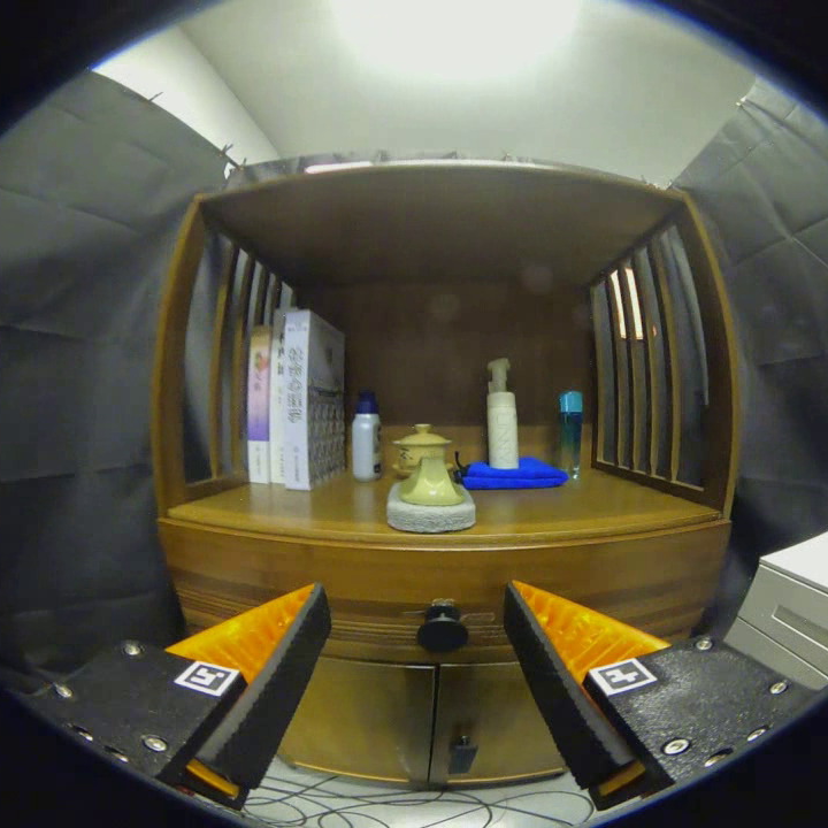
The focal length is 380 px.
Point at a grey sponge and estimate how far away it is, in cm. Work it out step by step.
Location: (413, 519)
Endpoints: (386, 506), (474, 510)
Size in pixels = sqrt((474 - 386)^2 + (510 - 506)^2) = 88 px
Actual size: about 7.0 cm
Depth = focal length * actual size / size in pixels = 380 * 7.0 / 88 = 30.2 cm
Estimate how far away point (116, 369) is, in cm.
71.4
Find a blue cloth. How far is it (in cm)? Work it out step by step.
Location: (536, 475)
Endpoints: (463, 474), (562, 471)
Size in pixels = sqrt((562 - 463)^2 + (474 - 471)^2) = 99 px
Actual size: about 12.8 cm
Depth = focal length * actual size / size in pixels = 380 * 12.8 / 99 = 49.1 cm
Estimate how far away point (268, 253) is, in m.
0.454
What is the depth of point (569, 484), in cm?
46.3
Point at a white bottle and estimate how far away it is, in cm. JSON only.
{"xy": [367, 415], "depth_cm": 50.8}
